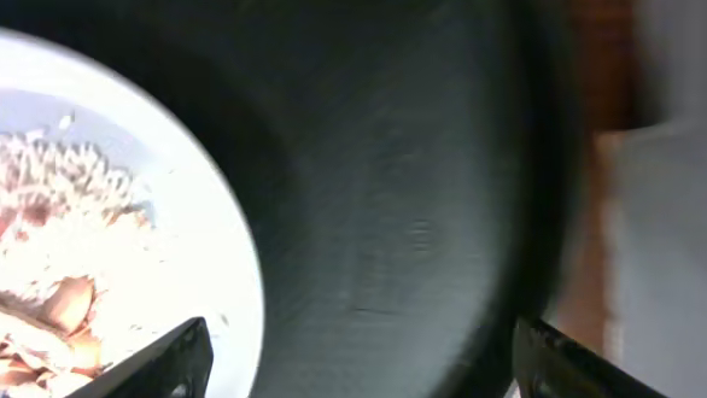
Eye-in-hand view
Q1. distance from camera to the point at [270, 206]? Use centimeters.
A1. 16 centimeters

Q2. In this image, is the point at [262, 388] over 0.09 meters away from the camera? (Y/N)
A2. Y

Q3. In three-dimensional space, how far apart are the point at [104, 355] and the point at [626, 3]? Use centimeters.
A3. 26 centimeters

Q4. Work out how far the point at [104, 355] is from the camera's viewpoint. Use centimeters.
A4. 14 centimeters

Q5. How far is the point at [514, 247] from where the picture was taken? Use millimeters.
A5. 174 millimeters

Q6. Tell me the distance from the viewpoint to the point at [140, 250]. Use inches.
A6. 6 inches

